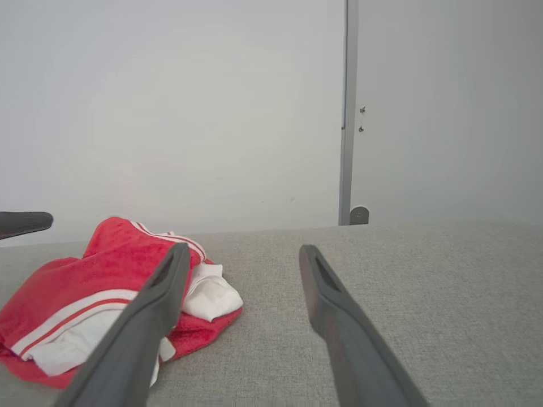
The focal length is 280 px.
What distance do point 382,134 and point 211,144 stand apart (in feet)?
1.239

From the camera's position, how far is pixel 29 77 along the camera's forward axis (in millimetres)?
530

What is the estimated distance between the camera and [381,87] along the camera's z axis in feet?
2.015

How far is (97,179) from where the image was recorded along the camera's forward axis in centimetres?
62.1

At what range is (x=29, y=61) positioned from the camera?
0.520m

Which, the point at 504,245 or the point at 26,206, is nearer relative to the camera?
the point at 504,245

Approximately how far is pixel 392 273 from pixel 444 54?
51.4 cm

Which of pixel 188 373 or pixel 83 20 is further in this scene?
pixel 83 20

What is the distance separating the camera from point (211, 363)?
218 mm

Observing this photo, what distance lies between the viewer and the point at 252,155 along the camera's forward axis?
0.604 m

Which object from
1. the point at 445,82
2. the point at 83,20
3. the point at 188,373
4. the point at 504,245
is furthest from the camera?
the point at 445,82

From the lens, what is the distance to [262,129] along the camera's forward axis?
1.916 ft

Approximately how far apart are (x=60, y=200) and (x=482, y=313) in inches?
31.70

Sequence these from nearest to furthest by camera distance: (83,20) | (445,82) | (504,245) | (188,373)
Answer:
(188,373) < (504,245) < (83,20) < (445,82)

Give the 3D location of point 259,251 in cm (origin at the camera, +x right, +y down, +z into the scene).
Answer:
(-1.6, 6.3, 36.3)

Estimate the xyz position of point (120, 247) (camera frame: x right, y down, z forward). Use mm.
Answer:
(-138, 41, 244)

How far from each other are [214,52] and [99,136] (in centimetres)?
30.8

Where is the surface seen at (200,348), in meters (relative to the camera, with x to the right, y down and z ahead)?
(-0.059, 0.121, 0.230)

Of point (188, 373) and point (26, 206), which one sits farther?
point (26, 206)

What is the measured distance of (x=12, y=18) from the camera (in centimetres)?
49.0

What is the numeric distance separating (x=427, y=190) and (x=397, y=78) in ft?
0.886

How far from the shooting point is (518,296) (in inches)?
10.80

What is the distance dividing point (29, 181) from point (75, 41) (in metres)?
0.355
